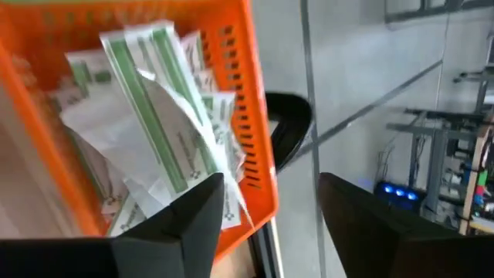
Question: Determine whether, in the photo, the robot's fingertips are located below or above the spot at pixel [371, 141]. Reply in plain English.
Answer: In the photo, the robot's fingertips are below the spot at pixel [371, 141].

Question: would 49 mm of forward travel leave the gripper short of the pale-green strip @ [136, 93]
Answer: nope

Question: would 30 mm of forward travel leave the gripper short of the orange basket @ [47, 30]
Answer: nope

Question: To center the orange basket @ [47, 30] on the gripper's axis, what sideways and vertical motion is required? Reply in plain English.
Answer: Aligning the claw with the orange basket @ [47, 30] in gripper coordinates takes 9.6 cm left and 6.2 cm up.

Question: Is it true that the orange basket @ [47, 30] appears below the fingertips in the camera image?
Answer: Nope.

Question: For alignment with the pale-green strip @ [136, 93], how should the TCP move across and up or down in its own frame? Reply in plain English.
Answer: The alignment correction needed for the pale-green strip @ [136, 93] in the tool frame is 6.5 cm left and 3.5 cm up.

